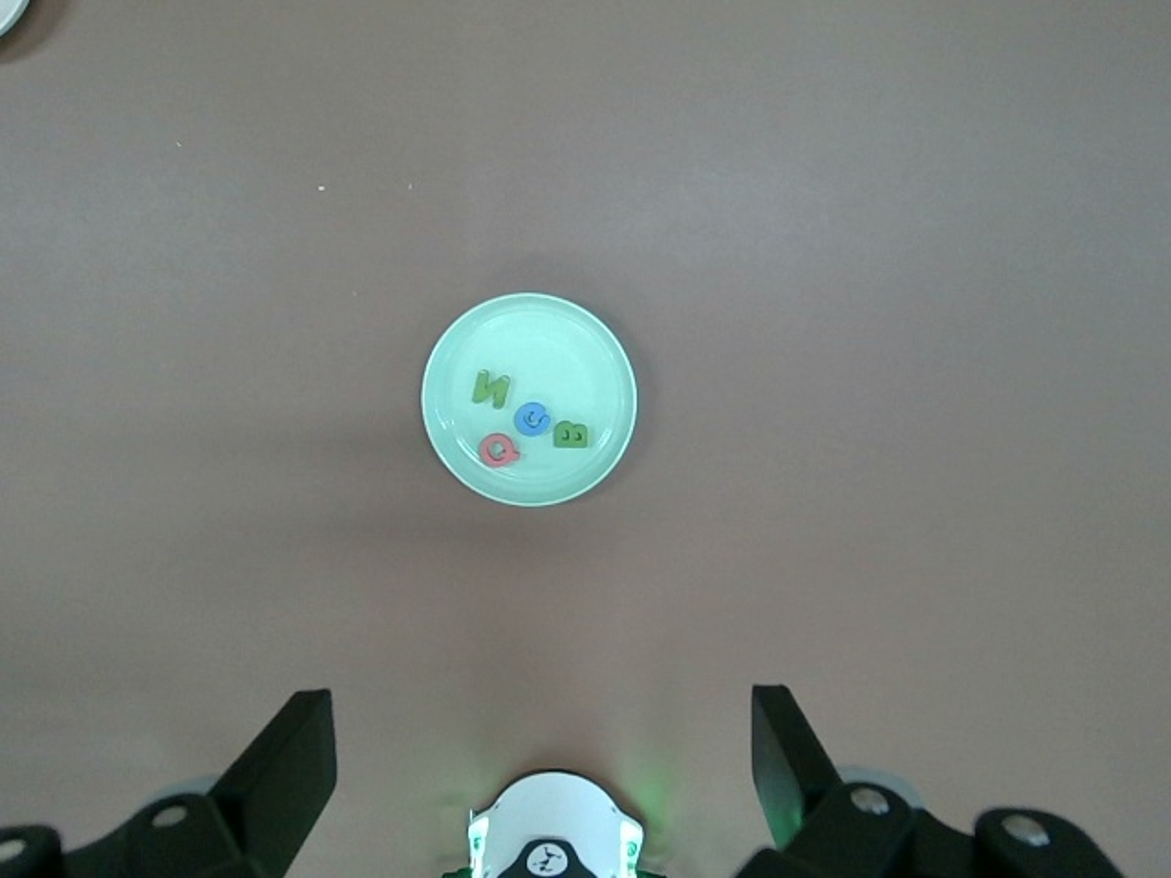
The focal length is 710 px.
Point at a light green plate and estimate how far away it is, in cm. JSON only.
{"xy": [531, 394], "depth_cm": 67.4}
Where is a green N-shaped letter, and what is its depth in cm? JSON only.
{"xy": [485, 388], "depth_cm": 67.3}
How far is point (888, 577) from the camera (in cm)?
70.6
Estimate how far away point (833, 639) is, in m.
0.721
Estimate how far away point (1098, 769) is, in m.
0.743
